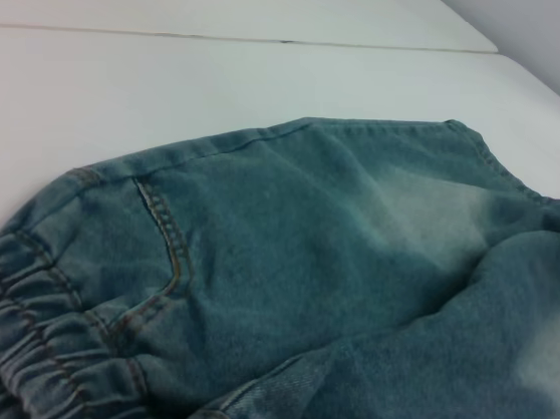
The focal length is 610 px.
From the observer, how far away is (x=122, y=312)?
24.1cm

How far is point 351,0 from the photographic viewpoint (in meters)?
0.730

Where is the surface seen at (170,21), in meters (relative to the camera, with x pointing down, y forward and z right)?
(-0.148, 0.477, -0.086)

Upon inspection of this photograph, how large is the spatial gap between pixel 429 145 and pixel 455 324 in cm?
24.0

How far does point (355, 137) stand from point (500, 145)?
213mm

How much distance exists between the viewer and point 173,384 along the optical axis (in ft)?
0.741

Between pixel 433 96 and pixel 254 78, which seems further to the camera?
pixel 433 96

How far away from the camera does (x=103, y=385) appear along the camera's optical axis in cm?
21.1

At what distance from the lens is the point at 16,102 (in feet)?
1.069

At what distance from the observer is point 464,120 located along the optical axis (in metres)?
0.605

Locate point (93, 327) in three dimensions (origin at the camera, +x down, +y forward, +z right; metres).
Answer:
(0.044, 0.229, -0.070)

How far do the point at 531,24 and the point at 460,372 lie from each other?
2.312 ft

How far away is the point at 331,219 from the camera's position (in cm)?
36.5

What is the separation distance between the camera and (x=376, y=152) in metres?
0.461

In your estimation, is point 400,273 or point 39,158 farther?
point 400,273

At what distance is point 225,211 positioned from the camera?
0.326 meters

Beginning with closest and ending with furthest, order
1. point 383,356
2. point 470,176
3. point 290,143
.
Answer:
point 383,356, point 290,143, point 470,176

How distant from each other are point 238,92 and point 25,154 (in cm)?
18.3

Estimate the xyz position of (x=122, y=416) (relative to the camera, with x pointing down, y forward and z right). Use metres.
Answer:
(0.071, 0.209, -0.054)

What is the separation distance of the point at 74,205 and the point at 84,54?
0.156 metres

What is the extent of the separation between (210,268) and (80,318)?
7.4 centimetres

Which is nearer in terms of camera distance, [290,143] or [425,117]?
[290,143]

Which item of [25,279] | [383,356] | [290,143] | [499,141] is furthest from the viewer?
[499,141]
